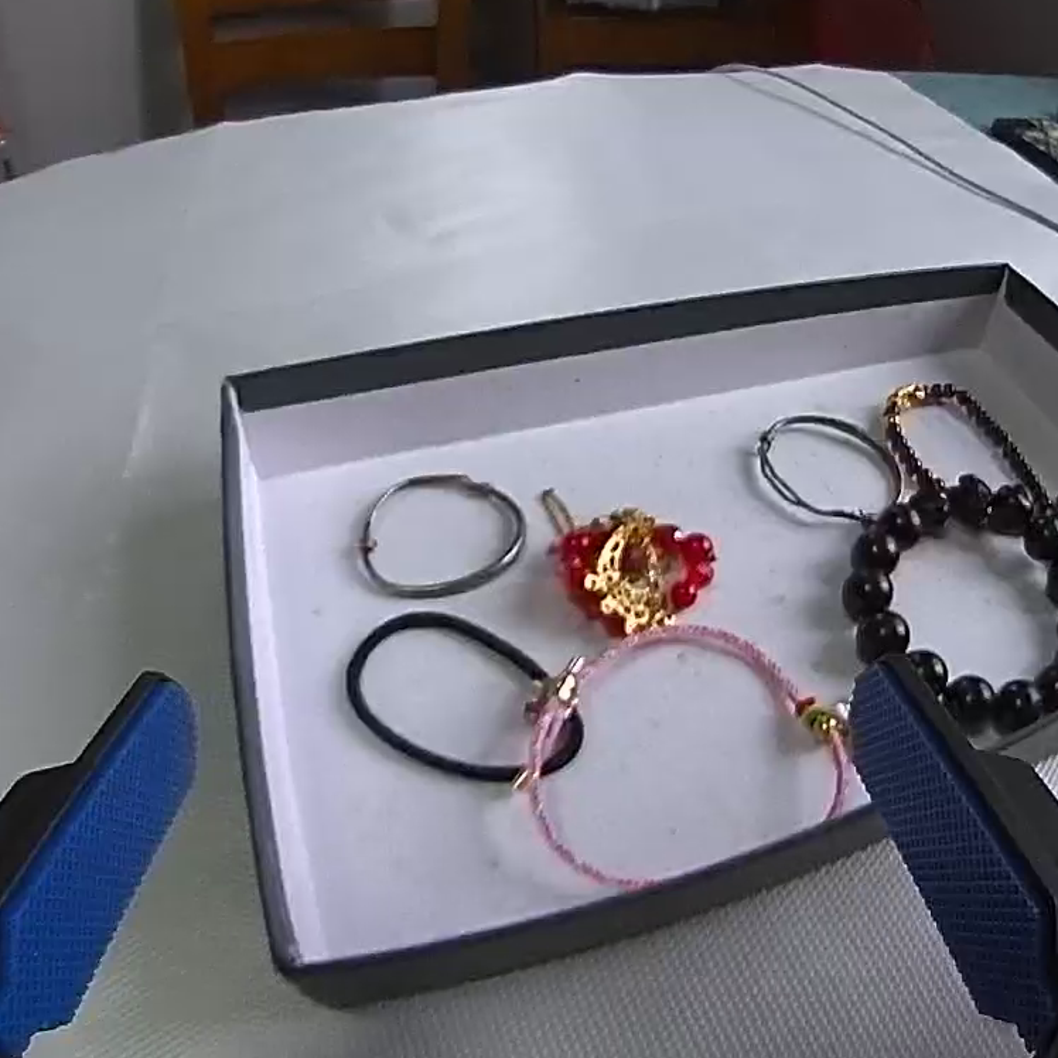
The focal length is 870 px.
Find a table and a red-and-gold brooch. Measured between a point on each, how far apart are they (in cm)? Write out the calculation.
Table: at (105, 352), depth ≈ 32.3 cm
Red-and-gold brooch: at (632, 565), depth ≈ 23.2 cm
Gap in the image plane ≈ 21.1 cm
Depth gap = 32.3 - 23.2 = 9.1 cm
Total distance = √(gap in the image plane² + depth gap²) = √(21.1² + 9.1²) = 23.0 cm
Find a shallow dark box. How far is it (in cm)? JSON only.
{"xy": [614, 340], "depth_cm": 27.4}
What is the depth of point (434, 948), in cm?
12.8
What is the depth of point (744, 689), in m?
0.21
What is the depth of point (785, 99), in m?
0.55
